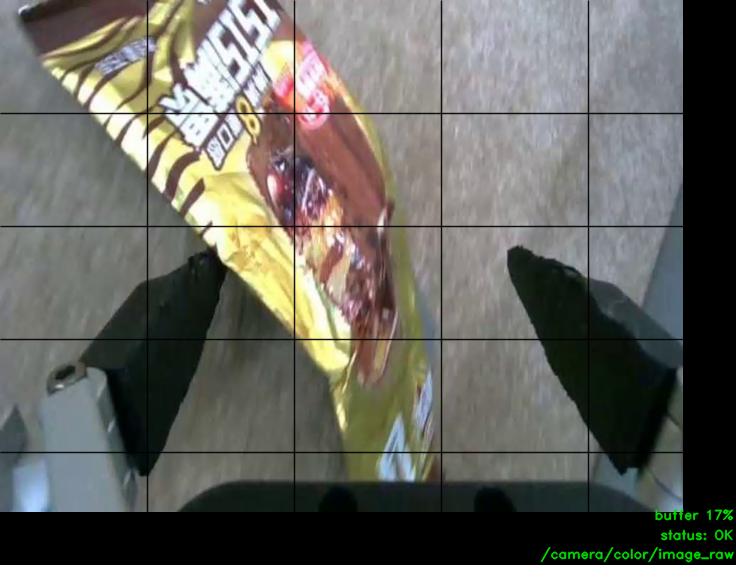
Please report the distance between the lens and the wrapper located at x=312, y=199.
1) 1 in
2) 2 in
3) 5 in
3
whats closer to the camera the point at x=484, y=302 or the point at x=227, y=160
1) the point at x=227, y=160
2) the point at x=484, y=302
1
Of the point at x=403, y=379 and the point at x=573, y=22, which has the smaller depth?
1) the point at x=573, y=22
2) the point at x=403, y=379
2
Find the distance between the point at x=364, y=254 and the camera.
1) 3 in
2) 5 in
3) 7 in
2
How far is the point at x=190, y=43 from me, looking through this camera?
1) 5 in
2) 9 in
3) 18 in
1
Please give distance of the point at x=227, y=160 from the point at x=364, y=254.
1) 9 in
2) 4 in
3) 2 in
3
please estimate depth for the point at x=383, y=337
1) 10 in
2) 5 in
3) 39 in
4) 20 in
2
